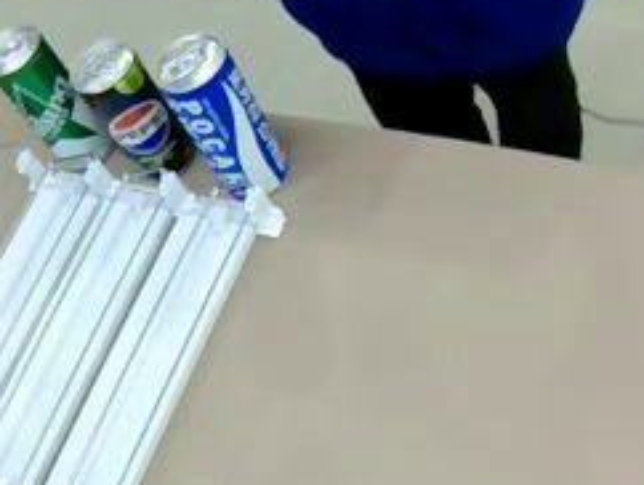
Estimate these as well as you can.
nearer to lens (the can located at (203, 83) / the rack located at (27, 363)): The can.
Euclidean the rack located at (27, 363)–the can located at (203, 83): 25.1 centimeters.
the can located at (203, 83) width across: 5.2 centimeters.
